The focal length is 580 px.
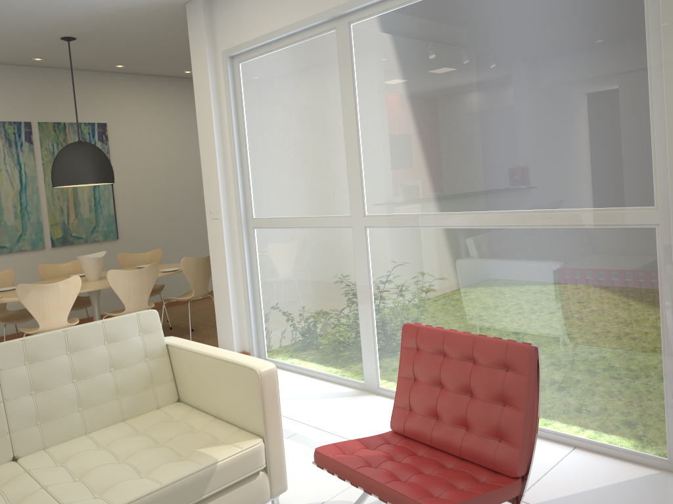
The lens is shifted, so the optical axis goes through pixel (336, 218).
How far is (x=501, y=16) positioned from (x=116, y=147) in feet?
19.0

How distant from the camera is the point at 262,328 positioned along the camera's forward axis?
502 centimetres

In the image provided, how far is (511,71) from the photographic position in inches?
125

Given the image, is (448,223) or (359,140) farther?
(359,140)

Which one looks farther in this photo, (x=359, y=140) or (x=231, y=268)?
(x=231, y=268)

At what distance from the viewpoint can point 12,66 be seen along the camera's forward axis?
6730 millimetres

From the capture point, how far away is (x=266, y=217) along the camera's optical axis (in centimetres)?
483

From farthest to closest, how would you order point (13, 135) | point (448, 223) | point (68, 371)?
1. point (13, 135)
2. point (448, 223)
3. point (68, 371)

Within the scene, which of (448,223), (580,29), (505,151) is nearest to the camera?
(580,29)

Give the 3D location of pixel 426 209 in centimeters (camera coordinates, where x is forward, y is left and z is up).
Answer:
(367, -57, 5)

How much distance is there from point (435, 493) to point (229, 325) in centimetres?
328

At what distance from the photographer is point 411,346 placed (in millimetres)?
2744

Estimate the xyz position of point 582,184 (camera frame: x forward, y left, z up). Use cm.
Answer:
(295, -125, 17)

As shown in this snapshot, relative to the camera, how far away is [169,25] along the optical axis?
5716mm

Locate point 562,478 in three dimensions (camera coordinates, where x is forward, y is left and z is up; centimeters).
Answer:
(280, -109, -126)

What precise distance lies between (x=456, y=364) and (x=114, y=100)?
647 cm

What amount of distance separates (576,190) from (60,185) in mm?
4784

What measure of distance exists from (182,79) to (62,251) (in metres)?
2.88

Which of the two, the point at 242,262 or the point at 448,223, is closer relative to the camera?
the point at 448,223

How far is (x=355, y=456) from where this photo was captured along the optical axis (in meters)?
2.38

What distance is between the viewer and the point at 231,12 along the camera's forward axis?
15.7ft

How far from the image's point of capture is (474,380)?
7.96ft

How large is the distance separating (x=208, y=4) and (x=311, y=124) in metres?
1.57
